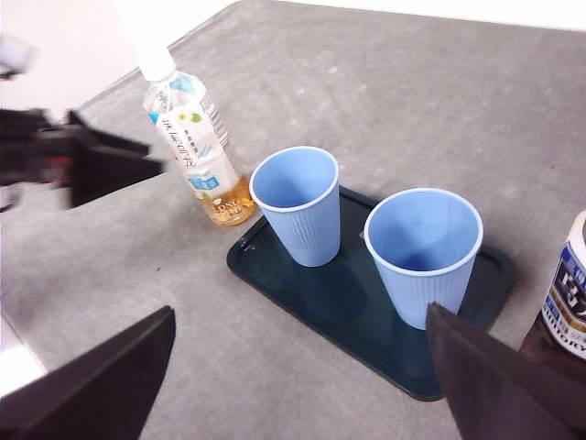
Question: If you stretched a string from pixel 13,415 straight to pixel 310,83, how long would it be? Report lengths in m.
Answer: 0.672 m or so.

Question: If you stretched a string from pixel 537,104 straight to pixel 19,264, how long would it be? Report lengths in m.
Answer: 0.712 m or so.

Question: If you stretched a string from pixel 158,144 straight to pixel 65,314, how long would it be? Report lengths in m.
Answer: 0.306 m or so.

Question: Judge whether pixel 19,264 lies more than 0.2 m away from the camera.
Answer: yes

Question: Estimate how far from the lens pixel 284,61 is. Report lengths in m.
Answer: Approximately 0.756 m.

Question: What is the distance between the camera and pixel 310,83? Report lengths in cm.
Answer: Roughly 68.7 cm from the viewpoint.

